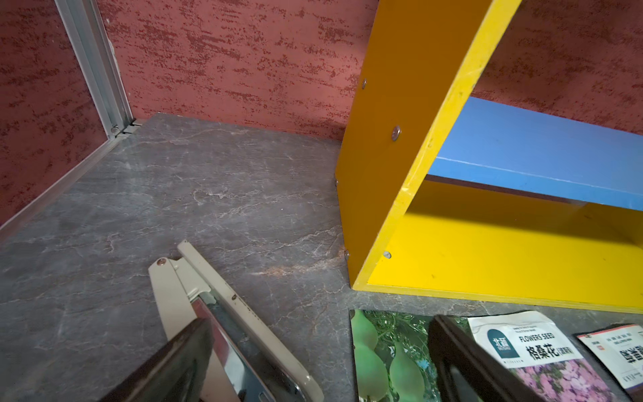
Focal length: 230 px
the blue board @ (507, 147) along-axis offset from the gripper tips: 11.0 cm
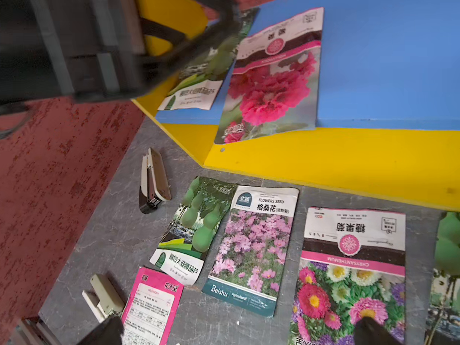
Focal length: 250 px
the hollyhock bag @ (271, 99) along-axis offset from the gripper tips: 21.8 cm
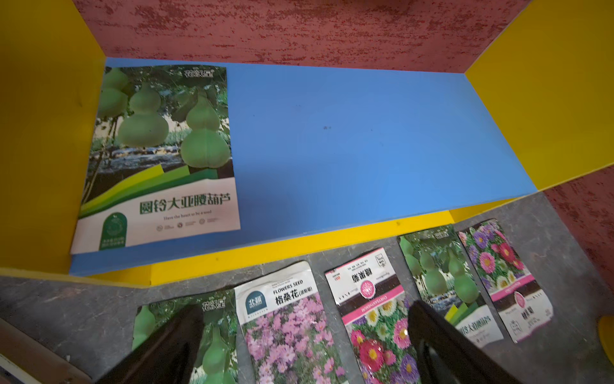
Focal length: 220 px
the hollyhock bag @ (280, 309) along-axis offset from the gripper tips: 12.7 cm
